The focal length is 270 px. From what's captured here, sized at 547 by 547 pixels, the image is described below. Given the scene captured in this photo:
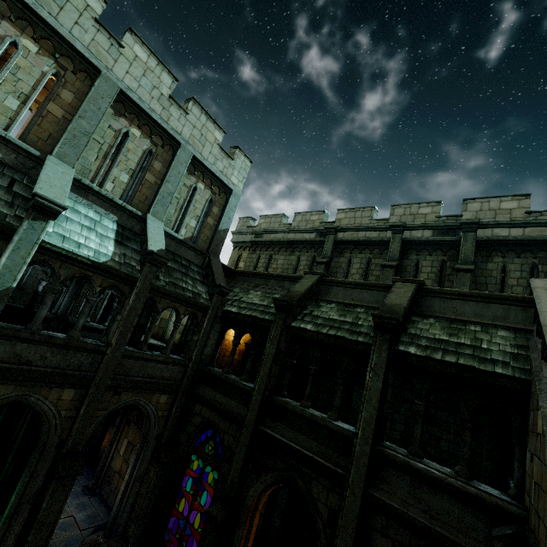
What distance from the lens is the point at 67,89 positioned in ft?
27.6

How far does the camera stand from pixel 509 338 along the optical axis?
270 inches

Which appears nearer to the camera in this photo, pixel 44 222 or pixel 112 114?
pixel 44 222

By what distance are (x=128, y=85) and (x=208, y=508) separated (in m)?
13.9

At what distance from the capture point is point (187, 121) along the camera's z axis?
11414 millimetres

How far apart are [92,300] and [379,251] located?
12188mm

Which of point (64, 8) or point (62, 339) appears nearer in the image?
point (62, 339)

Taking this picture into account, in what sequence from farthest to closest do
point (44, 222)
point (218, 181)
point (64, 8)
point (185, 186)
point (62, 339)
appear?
point (218, 181)
point (185, 186)
point (64, 8)
point (62, 339)
point (44, 222)

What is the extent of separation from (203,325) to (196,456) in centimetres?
876

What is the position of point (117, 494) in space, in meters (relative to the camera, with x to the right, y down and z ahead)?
(-6.08, 8.61, 10.66)

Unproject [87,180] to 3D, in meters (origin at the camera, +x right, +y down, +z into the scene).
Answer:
(-6.11, -3.05, 8.98)

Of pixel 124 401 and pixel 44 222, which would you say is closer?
pixel 44 222

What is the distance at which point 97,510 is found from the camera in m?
10.4

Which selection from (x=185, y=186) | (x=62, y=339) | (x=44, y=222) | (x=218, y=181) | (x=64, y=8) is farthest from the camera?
(x=218, y=181)

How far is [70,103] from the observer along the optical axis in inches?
334

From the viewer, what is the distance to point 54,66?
26.7ft

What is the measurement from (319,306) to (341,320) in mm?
1286

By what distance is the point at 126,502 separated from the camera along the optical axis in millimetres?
9500

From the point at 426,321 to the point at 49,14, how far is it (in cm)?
1410

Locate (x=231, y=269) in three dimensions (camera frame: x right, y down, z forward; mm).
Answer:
(-2185, -199, 14125)

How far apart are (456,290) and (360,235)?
6724 mm

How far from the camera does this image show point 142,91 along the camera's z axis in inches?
391

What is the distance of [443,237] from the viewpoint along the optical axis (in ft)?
39.4
